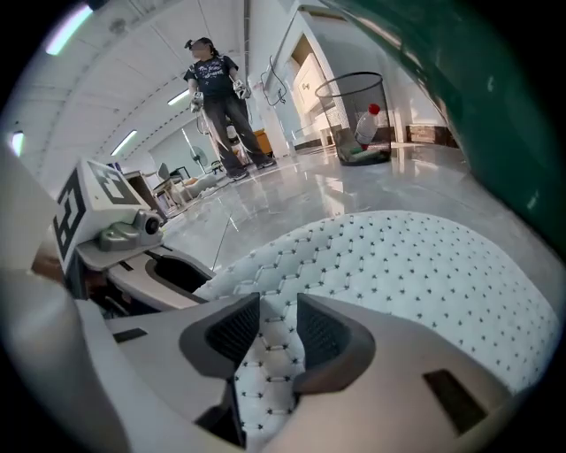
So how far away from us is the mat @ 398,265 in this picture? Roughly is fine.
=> 9 centimetres.
